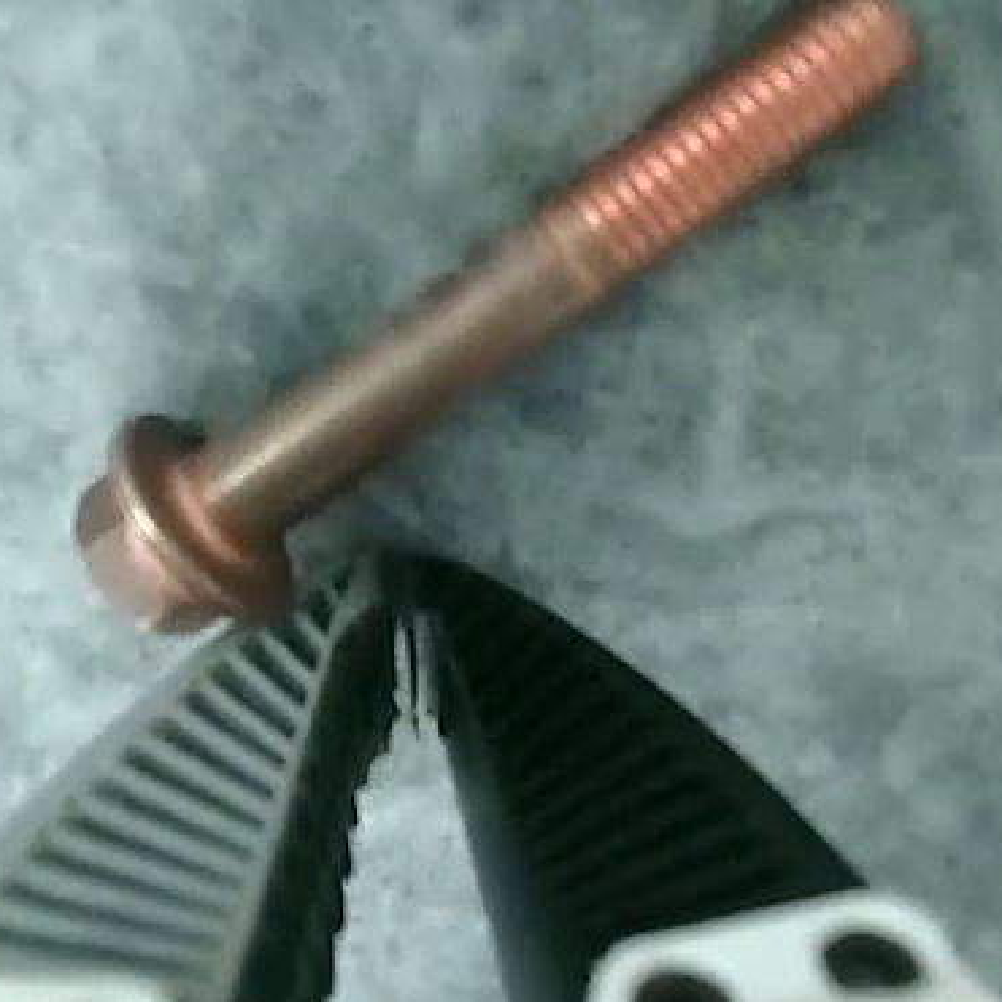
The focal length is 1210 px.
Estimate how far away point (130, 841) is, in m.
0.091
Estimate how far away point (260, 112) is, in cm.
10.2
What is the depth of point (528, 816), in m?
0.095
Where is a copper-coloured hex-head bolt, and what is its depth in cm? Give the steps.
Position in the image: (179, 528)
Edge pixels: (97, 584), (800, 155)
Span in the image = √((800 - 97)² + (584 - 155)²) = 824 px
Physical span ≈ 7.2 cm
Depth = focal length · physical span / span in the image = 1210 · 7.2 / 824 = 10.6 cm
